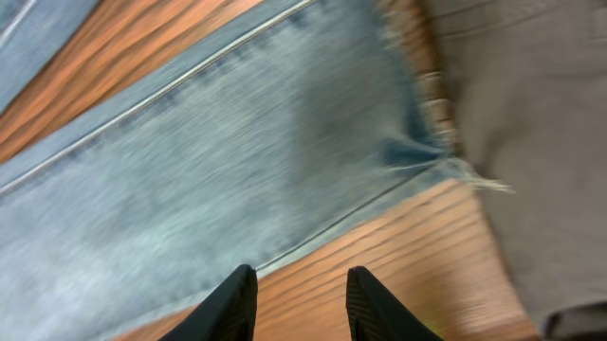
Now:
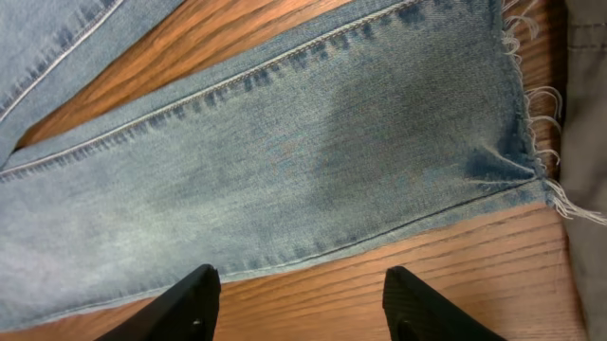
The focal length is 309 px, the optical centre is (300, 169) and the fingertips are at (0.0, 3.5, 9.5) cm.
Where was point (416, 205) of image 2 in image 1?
[346, 200]
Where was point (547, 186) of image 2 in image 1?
[456, 162]
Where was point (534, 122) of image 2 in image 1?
[433, 106]
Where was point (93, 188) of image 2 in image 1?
[20, 235]
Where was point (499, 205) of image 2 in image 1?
[418, 187]
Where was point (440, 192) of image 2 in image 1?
[364, 184]
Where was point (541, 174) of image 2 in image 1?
[449, 152]
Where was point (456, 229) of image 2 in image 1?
[389, 216]
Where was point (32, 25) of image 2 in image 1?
out of view
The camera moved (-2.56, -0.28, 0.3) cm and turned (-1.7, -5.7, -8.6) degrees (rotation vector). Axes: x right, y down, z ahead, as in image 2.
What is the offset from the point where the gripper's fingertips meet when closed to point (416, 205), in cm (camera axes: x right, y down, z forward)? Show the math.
Same point in image 1: (346, 200)
Lens distortion: small
Without the rotation = (346, 200) rotated by (1.7, 5.7, 8.6) degrees = (373, 200)
Shift in x = 373 − 416 = -43 px
Pixels from centre = 373 − 300 = 73 px
Depth = (focal length × move right − pixels from centre × move ahead) ÷ shift = (309 × (-2.56) − 73 × 0.3) ÷ (-43) = (-791.04 − 21.9) ÷ (-43) = -812.94 ÷ (-43) = 18.9 cm
Right of the camera = (x − centre x) × depth ÷ focal length = (416 − 300) × 18.9 ÷ 309 = 7.1 cm
Down from the camera = (y − centre y) × depth ÷ focal length = (205 − 169) × 18.9 ÷ 309 = 2.2 cm
From the fingertips = (right, down, depth) − fingertips = (7.1, 2.2, 18.9) − (0.0, 3.5, 9.5) = (7.1, -1.3, 9.4) cm
Would closing now pinch that exact spot? no
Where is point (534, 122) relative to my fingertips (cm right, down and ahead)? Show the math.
Same point in image 1: (433, 106)
Lens distortion: small
Without the rotation = (433, 106) rotated by (1.7, 5.7, 8.6) degrees = (481, 117)
Shift in x = 481 − 534 = -53 px
Pixels from centre = 481 − 300 = 181 px
Depth = (focal length × move right − pixels from centre × move ahead) ÷ shift = (309 × (-2.56) − 181 × 0.3) ÷ (-53) = (-791.04 − 54.3) ÷ (-53) = -845.34 ÷ (-53) = 15.9 cm
Right of the camera ≈ 12.2 cm
Down from the camera ≈ -2.4 cm
From the fingertips = (right, down, depth) − fingertips = (12.2, -2.4, 15.9) − (0.0, 3.5, 9.5) = (12.2, -5.9, 6.4) cm
Would closing now pinch that exact spot? no
